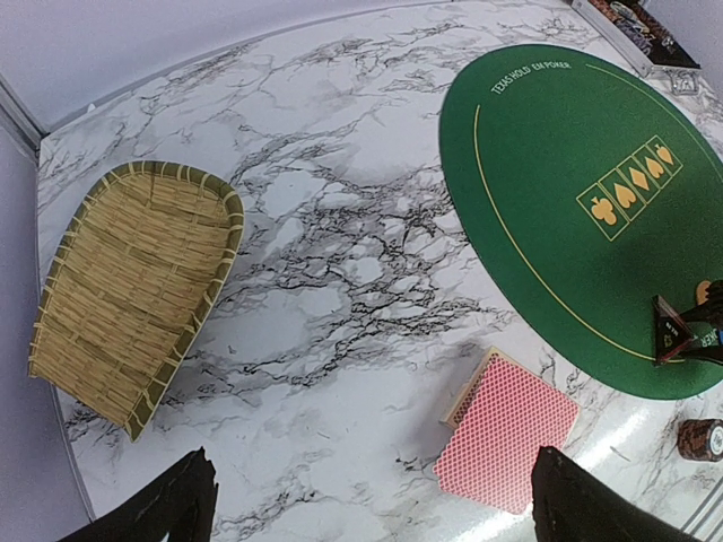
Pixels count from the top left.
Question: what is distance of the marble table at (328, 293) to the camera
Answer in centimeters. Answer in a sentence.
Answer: I'd say 29.0 cm.

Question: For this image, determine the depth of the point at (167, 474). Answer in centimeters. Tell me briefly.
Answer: About 7.6 cm.

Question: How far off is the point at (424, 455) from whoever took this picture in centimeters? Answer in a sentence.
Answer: The point at (424, 455) sits about 25.1 cm away.

